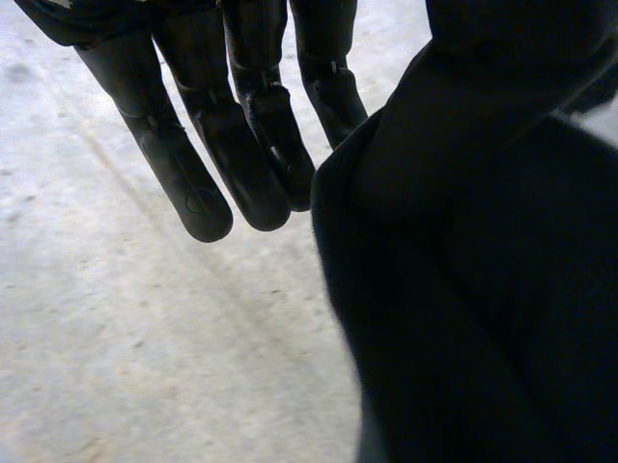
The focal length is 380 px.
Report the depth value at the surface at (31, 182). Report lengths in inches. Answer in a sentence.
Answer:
That's 24.2 inches.
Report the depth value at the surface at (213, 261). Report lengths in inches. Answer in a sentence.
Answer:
That's 24.8 inches.
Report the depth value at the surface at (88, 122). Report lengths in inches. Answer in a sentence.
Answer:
That's 27.1 inches.
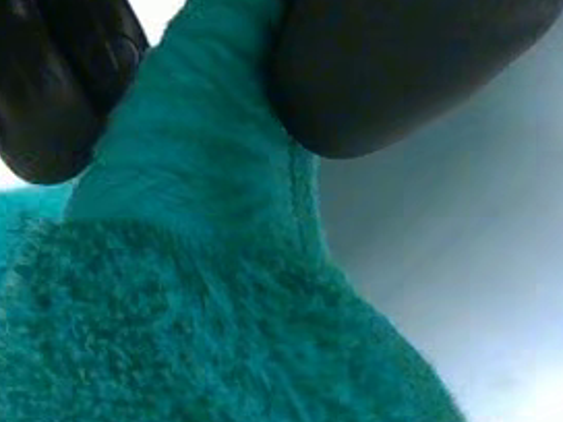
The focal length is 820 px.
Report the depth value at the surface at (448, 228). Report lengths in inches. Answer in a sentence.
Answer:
That's 12.9 inches.
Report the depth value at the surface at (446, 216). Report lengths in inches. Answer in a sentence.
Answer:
That's 13.1 inches.
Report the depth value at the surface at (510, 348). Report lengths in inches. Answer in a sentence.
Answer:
That's 11.2 inches.
